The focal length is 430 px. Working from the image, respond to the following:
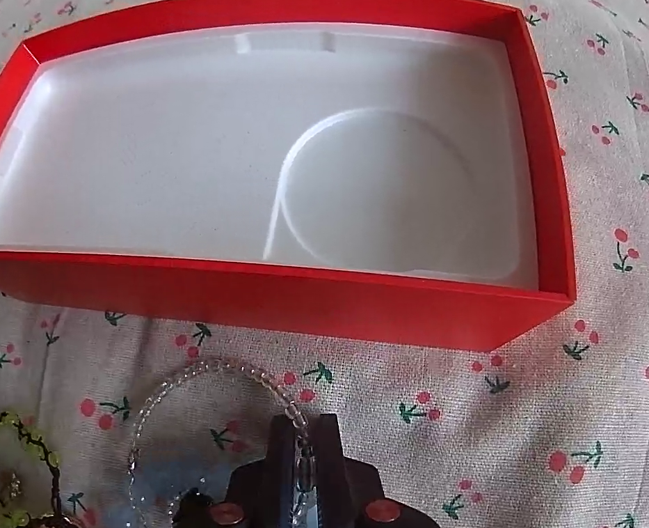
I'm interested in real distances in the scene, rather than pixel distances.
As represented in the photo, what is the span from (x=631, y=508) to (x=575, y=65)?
0.582ft

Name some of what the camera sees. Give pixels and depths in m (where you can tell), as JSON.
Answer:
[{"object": "open red box", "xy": [248, 294], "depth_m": 0.093}, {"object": "clear bead bracelet", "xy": [207, 374]}]

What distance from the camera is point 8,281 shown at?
0.371 ft

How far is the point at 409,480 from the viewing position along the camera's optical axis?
112mm

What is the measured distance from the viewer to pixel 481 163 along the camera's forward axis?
0.106 metres

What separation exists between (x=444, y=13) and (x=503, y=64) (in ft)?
0.076

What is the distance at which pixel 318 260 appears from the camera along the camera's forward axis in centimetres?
10.2

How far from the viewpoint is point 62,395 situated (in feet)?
0.419

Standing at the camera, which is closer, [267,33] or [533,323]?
[533,323]

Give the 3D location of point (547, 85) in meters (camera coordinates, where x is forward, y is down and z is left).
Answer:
(0.152, -0.078, -0.094)

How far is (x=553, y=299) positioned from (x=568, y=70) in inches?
5.51

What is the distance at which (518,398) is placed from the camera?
0.376ft

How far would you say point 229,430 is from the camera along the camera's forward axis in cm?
12.2

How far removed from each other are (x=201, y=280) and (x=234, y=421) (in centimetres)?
5.7

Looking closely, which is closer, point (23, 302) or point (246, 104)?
point (246, 104)

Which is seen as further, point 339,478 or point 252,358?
point 252,358

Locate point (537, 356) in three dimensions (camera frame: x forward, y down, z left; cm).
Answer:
(11.8, 2.7, -6.6)

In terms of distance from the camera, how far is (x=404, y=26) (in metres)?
0.117
